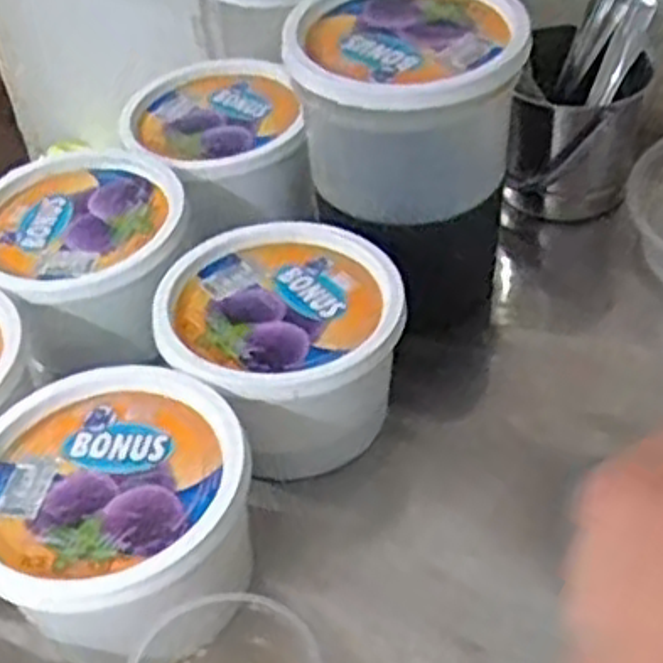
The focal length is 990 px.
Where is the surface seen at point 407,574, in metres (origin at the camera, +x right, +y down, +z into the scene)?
(0.053, 0.169, 0.677)

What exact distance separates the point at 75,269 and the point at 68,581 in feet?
0.962

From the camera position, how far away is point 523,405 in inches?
30.67

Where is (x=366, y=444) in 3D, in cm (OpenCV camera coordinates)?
(2.7, 8.5, 73.5)

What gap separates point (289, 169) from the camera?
33.67 inches

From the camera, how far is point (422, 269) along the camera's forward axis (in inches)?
32.43

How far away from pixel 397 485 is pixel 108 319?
10.17 inches

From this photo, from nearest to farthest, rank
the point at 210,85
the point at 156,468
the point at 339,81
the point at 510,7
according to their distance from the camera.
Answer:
the point at 156,468, the point at 339,81, the point at 510,7, the point at 210,85

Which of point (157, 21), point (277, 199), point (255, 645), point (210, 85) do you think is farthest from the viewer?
point (157, 21)

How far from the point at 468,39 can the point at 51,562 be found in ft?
1.503

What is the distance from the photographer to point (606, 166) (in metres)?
0.896

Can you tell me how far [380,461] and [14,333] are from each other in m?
0.281

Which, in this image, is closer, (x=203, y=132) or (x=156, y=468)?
(x=156, y=468)

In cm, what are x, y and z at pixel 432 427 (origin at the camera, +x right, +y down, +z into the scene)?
(7.9, 7.5, 76.5)

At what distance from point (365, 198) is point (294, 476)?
0.212 metres

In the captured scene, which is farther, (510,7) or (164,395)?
(510,7)

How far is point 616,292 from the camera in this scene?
2.913 ft

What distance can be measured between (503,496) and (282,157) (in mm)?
342

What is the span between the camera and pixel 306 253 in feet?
2.454

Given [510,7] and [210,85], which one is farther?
[210,85]

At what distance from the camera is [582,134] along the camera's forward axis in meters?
0.875

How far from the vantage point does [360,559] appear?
0.679 metres

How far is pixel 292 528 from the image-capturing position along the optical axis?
0.687 metres
